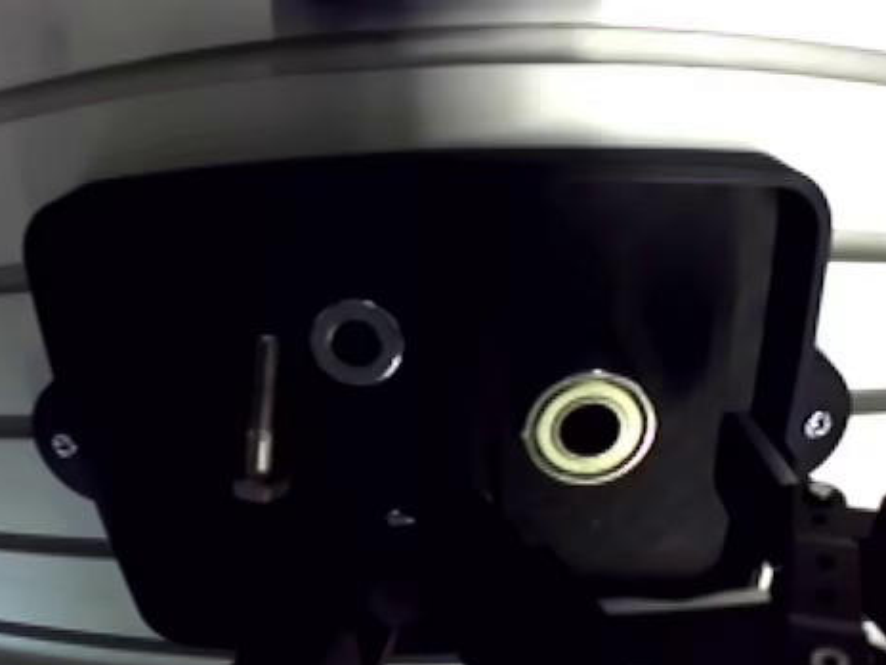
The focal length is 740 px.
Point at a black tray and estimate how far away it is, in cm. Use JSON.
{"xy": [153, 287], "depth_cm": 17.6}
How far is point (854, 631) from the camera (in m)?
0.085
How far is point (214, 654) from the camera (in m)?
0.252
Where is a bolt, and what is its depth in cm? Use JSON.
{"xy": [262, 419], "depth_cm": 18.5}
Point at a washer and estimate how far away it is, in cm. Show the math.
Position in the image: (323, 344)
Edges: (310, 342), (403, 342)
Size in the image = 403 - 310 = 93 px
Real size ≈ 2.4 cm
Distance from the camera = focal length · real size / size in the image = 740 · 2.4 / 93 = 19.1 cm
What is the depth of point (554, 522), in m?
0.212
